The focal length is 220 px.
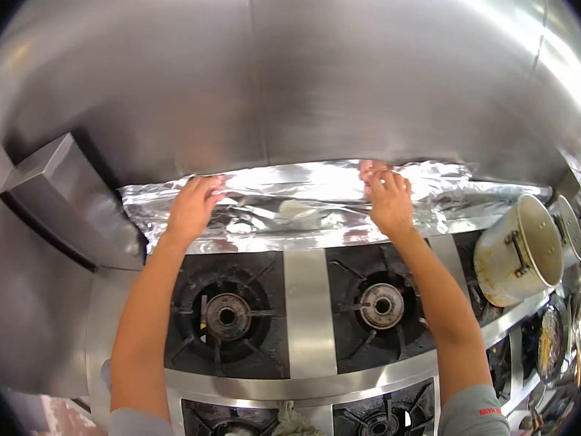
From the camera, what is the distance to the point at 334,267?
1.671 feet

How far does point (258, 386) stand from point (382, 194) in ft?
1.66

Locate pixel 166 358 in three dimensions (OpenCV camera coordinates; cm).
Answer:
(-27.9, 31.8, 37.3)

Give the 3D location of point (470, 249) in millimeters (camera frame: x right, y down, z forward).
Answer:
(557, 100, 519)

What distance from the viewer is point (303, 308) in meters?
0.46

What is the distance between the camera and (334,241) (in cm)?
53.8

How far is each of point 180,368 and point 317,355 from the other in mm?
312

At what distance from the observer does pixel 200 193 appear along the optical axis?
0.40 m

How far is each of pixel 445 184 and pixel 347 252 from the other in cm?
31.3

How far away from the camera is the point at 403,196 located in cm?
40.5

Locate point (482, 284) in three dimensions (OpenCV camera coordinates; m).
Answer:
(0.533, 0.189, 0.427)

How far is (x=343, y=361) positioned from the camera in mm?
399

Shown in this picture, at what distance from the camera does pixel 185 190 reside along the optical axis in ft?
1.26

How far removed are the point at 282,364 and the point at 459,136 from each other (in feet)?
3.79

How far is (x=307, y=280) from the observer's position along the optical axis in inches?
19.25

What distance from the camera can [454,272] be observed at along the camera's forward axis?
0.48 meters
